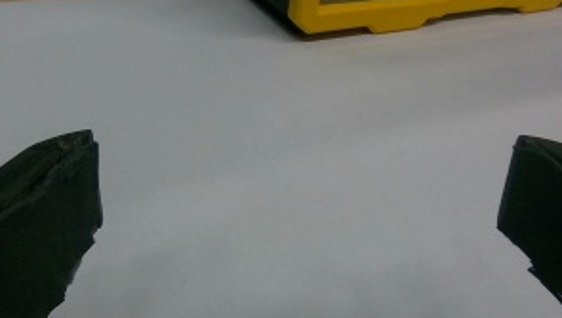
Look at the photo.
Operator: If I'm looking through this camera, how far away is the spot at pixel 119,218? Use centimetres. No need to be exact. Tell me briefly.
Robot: Roughly 17cm from the viewpoint.
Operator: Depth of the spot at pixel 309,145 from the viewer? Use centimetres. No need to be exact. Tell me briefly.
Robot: Close to 22cm.
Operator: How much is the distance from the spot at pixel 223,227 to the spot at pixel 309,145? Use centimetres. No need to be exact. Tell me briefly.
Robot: approx 7cm
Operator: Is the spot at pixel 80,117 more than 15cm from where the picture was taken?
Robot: yes
